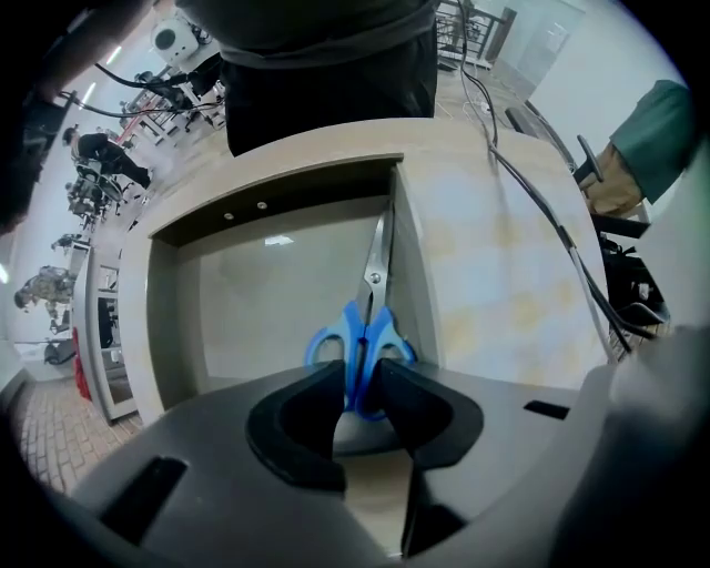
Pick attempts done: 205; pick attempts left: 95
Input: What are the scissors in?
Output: In a shallow open box
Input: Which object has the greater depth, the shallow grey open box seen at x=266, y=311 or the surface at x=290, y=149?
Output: the surface at x=290, y=149
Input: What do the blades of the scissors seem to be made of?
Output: The blades seem to be made of metal.
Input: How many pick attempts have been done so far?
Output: 205 pick attempts have been done.
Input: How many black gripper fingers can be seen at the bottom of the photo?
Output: There are two black gripper fingers.
